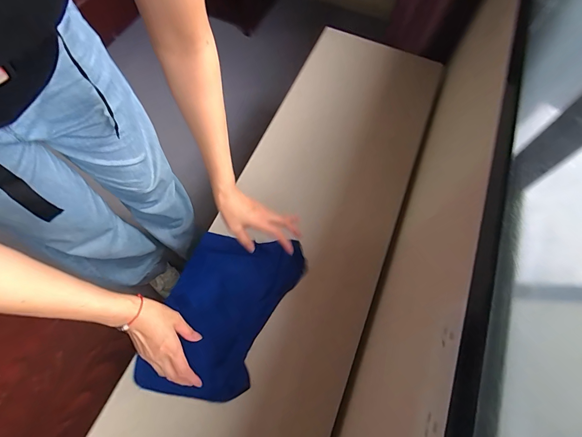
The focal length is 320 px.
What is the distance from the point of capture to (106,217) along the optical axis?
71.4 centimetres

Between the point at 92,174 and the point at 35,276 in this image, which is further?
the point at 92,174

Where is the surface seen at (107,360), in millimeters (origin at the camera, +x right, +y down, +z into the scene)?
(-592, 460, 1023)

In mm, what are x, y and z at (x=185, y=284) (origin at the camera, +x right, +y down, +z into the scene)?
(-219, 138, 658)

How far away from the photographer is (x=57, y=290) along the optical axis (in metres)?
0.39

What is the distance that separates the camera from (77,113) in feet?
1.83

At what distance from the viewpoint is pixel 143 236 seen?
3.020 feet

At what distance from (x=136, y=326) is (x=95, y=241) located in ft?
1.25

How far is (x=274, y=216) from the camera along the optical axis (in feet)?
1.92

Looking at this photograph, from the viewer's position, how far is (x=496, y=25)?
79.9 cm

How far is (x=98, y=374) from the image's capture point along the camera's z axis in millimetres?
1003

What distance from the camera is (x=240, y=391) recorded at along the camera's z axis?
23.71 inches

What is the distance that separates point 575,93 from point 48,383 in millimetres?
1463

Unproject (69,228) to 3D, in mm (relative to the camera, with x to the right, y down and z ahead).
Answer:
(-452, 19, 646)

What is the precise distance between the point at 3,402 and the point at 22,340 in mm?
176

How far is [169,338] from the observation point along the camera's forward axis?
0.47 m

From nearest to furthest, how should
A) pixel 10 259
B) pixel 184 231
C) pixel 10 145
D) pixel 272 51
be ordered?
pixel 10 259 → pixel 10 145 → pixel 184 231 → pixel 272 51

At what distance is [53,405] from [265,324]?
32.22 inches

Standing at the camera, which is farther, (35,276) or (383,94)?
(383,94)

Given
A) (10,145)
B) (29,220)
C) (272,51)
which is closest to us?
(10,145)

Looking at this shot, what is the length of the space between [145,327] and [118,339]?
2.380 feet

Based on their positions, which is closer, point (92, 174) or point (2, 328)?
point (92, 174)

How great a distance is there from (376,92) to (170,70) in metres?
0.76
